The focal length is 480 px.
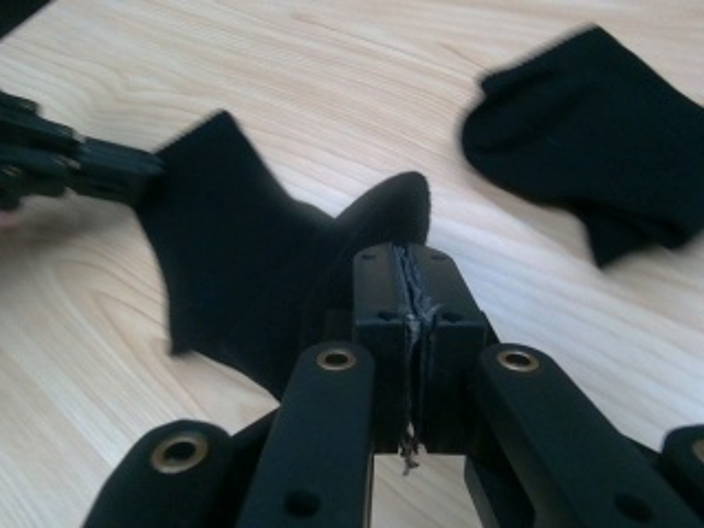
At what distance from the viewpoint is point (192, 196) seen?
0.253 meters

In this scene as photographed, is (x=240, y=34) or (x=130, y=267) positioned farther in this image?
(x=240, y=34)

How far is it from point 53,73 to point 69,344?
0.258 meters

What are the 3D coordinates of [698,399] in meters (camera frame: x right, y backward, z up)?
(0.113, -0.154, -0.044)

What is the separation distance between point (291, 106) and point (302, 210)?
0.082m

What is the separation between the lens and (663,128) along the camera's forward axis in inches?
8.01

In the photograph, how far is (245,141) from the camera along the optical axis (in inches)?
10.55

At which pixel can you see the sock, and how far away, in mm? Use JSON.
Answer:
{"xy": [225, 251], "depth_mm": 227}

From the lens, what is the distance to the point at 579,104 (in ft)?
0.719

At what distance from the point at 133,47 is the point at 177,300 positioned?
0.812 ft

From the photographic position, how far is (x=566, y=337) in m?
0.174

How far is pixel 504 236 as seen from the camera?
202 millimetres

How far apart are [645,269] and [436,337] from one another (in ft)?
0.472

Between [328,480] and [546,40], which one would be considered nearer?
[328,480]

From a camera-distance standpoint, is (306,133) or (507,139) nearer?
(507,139)

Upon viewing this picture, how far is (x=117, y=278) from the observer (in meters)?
0.240

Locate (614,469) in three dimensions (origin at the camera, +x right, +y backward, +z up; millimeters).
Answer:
(28, -51, -22)

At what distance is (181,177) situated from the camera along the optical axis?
0.264 meters
